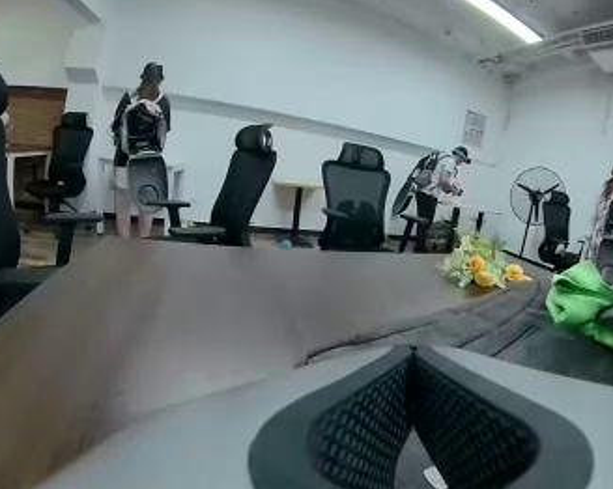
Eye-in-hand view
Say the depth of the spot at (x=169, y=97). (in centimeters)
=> Somewhere near 292.9 centimeters.
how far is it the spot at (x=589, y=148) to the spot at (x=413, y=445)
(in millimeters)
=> Approximately 4197 millimeters.
